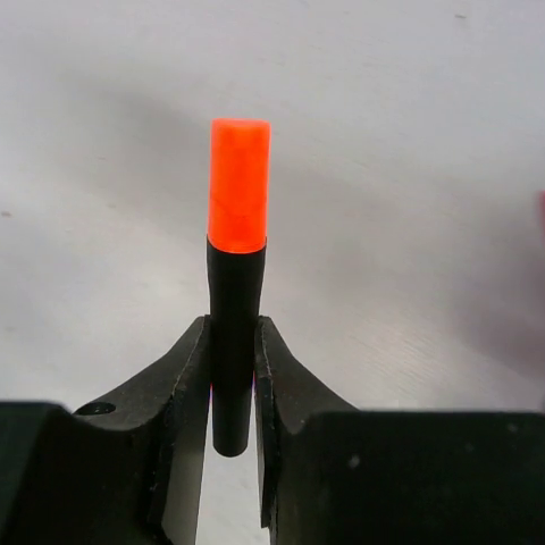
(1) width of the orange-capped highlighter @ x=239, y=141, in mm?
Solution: 14 mm.
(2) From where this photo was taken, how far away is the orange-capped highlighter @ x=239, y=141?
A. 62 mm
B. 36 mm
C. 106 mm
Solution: C
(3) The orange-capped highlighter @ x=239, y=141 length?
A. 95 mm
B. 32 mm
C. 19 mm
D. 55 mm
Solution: B
